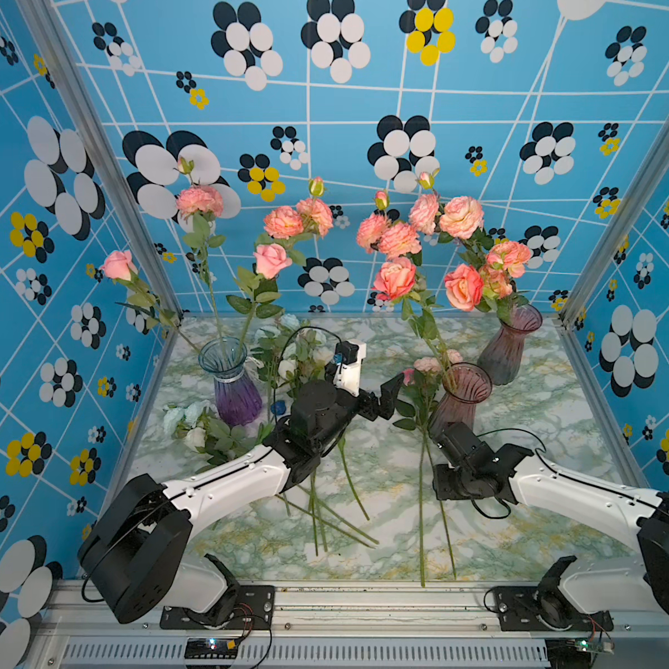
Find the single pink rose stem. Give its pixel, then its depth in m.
(464, 284), 0.686 m
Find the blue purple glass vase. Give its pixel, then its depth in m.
(224, 358), 0.906 m
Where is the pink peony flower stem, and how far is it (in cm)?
(462, 216), 73.9 cm
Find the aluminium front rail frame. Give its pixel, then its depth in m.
(317, 626), 0.746 m
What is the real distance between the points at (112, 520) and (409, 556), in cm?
57.1
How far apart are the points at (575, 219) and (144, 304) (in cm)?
101.0
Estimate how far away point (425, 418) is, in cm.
98.0
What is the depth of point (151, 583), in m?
0.431
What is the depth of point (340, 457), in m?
0.942
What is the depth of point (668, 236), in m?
0.883
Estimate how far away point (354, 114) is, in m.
0.849
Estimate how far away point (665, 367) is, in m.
0.888
